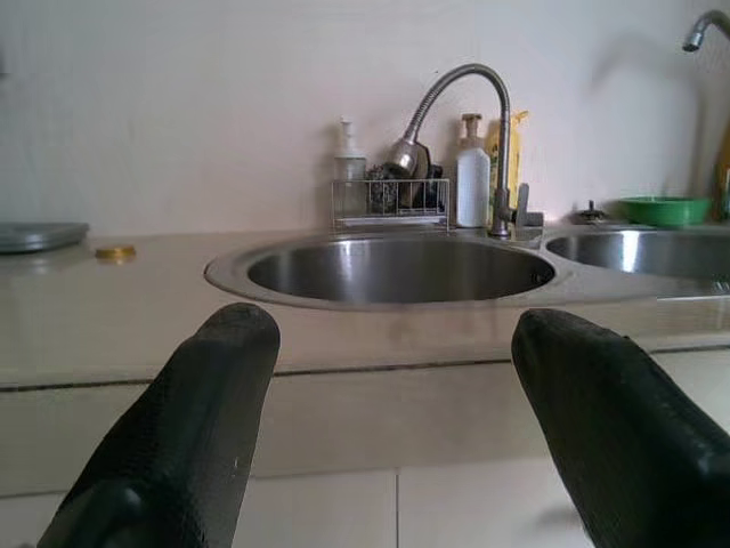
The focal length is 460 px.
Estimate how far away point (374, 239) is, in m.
0.747
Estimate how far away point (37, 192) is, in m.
0.804
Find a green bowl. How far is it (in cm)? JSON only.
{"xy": [657, 211], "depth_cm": 77.9}
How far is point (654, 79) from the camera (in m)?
0.837
